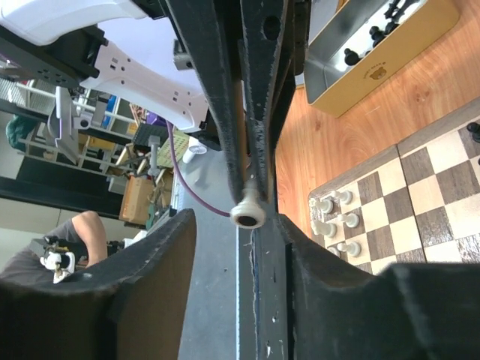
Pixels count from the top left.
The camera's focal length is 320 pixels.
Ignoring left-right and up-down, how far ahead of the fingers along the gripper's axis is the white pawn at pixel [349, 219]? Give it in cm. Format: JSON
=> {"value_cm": 11.1}
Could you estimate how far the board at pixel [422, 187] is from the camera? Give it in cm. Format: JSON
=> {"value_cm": 29.8}
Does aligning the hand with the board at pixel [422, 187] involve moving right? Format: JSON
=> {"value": true}
